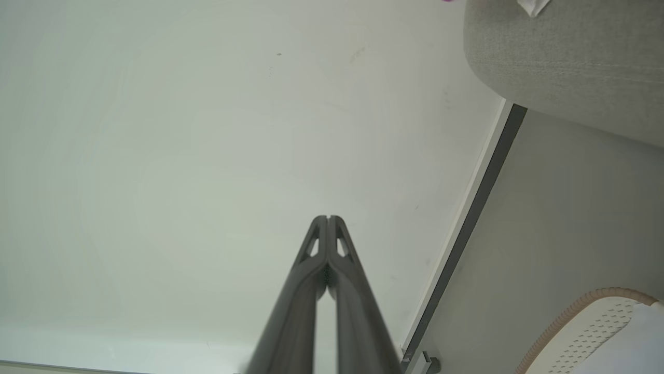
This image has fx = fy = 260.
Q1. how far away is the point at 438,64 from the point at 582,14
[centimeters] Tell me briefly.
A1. Estimated: 42.0 cm.

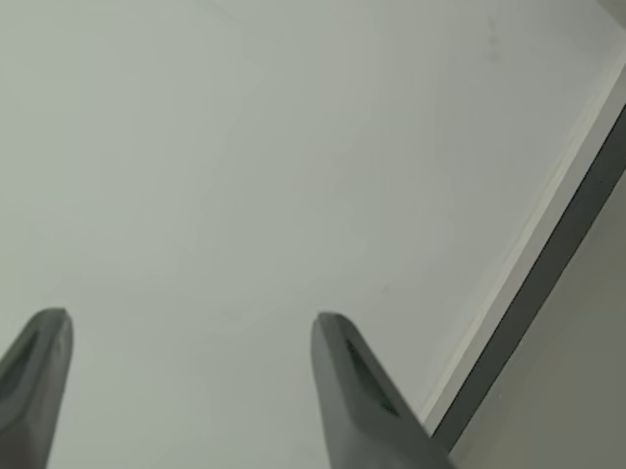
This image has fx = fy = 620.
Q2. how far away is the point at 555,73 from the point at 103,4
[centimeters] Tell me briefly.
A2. Estimated: 44.3 cm.

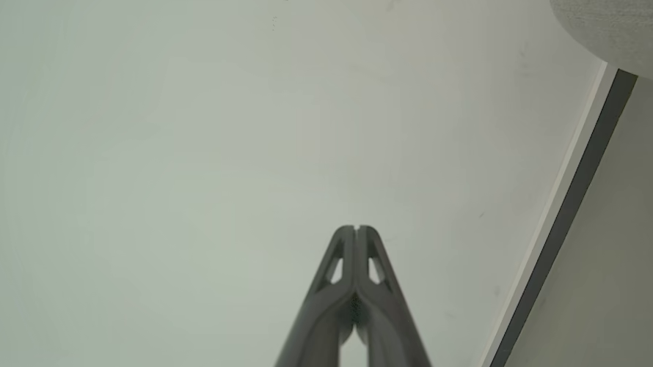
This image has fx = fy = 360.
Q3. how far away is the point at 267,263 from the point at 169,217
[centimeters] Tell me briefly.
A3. Estimated: 20.4 cm.

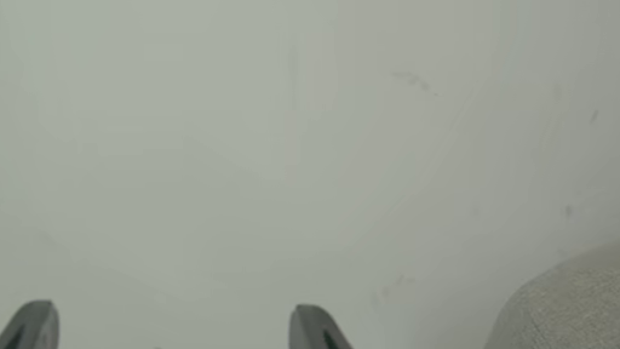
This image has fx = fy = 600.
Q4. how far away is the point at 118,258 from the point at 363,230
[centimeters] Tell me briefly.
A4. Estimated: 27.8 cm.

